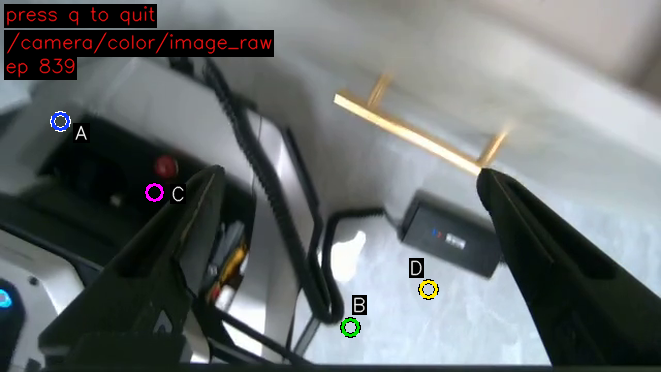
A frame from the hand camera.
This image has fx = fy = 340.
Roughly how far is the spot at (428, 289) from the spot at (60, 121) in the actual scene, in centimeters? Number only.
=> 70.9
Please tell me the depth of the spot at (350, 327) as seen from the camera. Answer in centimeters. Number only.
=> 74.9
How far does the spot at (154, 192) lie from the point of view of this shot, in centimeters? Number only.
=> 45.4
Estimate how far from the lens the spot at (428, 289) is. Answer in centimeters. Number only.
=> 71.5
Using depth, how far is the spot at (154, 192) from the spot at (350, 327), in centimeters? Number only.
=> 51.7
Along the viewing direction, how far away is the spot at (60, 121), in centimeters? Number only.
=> 44.2
